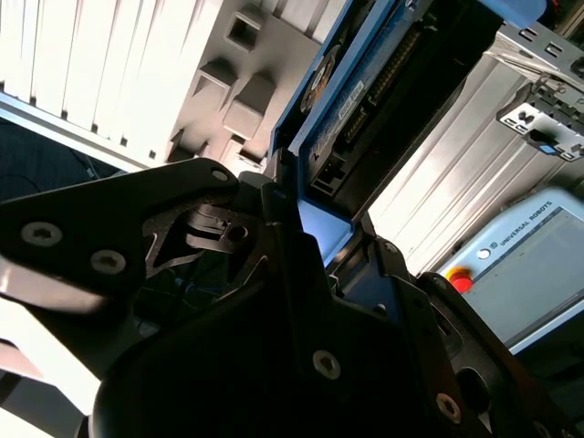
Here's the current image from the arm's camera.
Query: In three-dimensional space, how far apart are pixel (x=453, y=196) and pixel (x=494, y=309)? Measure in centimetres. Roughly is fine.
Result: 20
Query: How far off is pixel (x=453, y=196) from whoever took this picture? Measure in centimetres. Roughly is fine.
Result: 49
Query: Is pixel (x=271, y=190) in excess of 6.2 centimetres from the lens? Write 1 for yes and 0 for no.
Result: 1
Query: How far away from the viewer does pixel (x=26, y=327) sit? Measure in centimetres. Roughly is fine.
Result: 7
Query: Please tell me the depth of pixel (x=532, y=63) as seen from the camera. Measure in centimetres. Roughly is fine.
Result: 28
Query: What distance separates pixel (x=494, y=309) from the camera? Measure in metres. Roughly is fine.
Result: 0.55
